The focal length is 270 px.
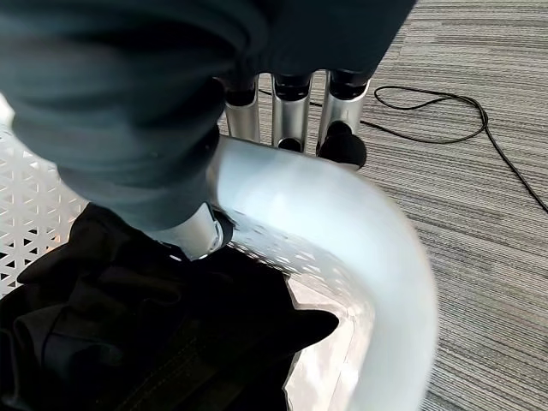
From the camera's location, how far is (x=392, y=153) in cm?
63.8

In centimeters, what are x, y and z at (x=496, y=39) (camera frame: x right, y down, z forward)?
(57.4, -43.6, 64.9)

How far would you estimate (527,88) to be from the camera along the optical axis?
0.581 meters

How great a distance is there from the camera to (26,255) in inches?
8.89

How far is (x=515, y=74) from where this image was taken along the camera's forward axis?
601 mm

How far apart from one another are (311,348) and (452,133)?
0.644 m

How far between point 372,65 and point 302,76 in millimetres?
24

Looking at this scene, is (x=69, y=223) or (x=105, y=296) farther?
(x=69, y=223)

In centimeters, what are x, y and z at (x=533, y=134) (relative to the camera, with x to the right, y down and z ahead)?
(55.7, -17.3, 54.5)

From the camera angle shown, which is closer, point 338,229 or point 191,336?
point 338,229

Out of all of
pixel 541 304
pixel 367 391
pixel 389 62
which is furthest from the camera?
pixel 389 62

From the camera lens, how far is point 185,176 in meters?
0.063

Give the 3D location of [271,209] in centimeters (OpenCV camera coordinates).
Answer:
(0.3, -0.3, 8.2)

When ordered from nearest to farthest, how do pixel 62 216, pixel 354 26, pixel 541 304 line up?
pixel 354 26, pixel 62 216, pixel 541 304

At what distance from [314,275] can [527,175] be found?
651 millimetres

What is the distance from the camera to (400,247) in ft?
0.249

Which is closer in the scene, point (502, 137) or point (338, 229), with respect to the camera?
point (338, 229)

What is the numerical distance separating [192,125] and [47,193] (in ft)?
0.718

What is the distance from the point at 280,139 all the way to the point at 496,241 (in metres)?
0.563

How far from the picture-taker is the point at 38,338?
0.455ft

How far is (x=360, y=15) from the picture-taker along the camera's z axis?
6.1cm

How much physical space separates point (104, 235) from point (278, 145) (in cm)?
12.8

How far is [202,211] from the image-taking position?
0.081 metres
